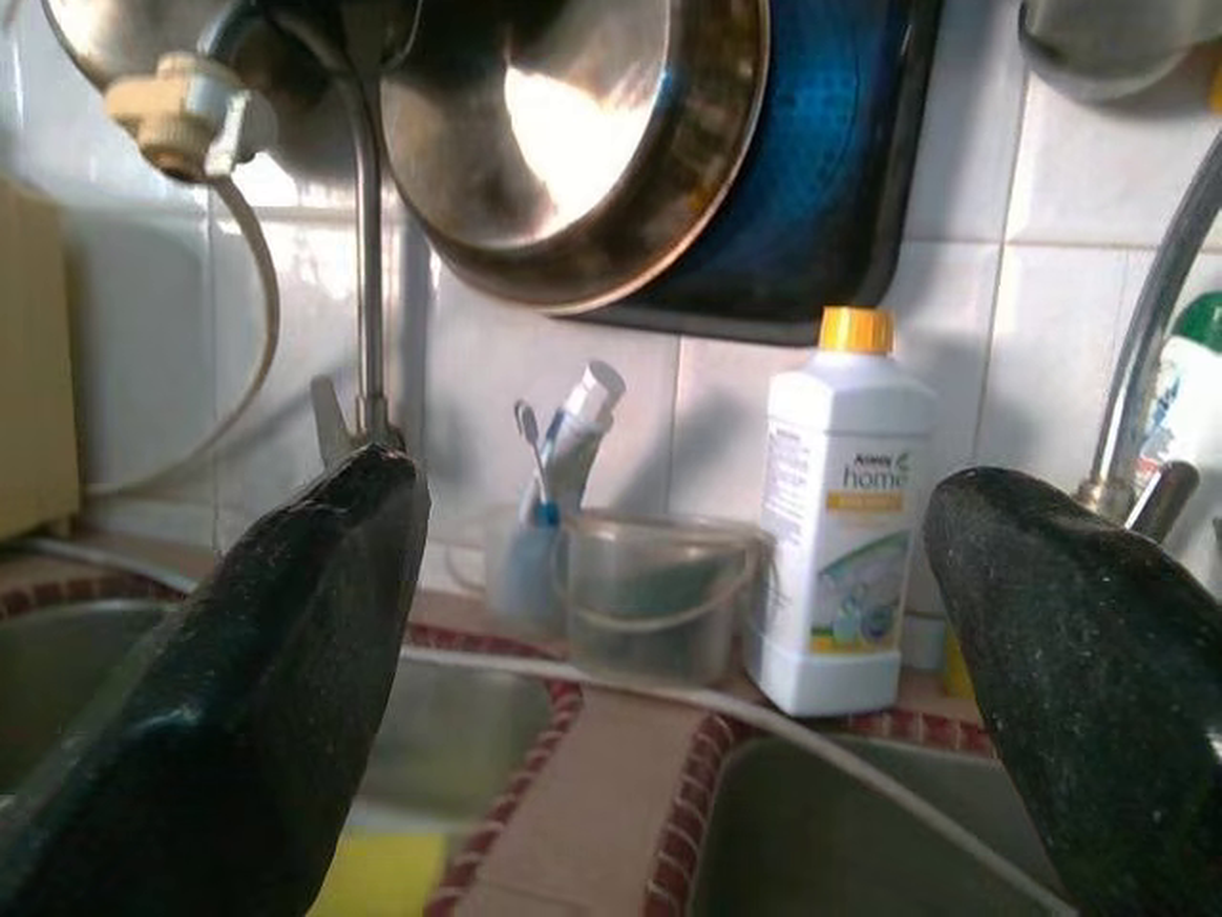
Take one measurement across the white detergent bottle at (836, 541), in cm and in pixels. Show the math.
Physical size ≈ 22.9 cm
Edges: (818, 716), (862, 307)
Apparent size = √((862 − 818)² + (716 − 307)²) = 411 px
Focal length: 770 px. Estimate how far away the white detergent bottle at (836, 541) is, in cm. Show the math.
Distance = focal length × physical size ÷ apparent size = 770 × 22.9 ÷ 411 = 42.9 cm
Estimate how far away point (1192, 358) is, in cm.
40.5
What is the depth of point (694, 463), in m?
0.530
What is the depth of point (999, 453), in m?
0.479
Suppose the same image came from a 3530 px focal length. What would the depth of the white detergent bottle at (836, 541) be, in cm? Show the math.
Distance = focal length × physical size ÷ apparent size = 3530 × 22.9 ÷ 411 = 196.7 cm
